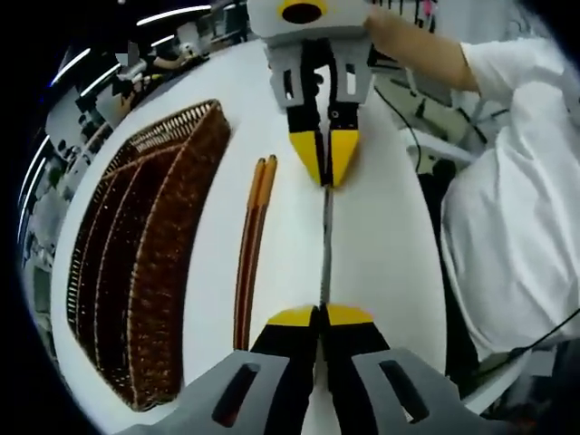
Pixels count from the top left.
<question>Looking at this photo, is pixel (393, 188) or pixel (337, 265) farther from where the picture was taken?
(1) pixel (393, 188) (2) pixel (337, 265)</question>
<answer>(1)</answer>
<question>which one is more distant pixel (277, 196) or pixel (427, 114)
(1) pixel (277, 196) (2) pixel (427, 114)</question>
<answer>(2)</answer>
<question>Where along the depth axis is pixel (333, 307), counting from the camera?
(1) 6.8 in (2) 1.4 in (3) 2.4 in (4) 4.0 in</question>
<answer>(4)</answer>
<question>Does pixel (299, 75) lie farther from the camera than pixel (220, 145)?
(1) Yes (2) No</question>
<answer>(2)</answer>
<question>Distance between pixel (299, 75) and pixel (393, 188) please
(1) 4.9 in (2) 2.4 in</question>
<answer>(1)</answer>
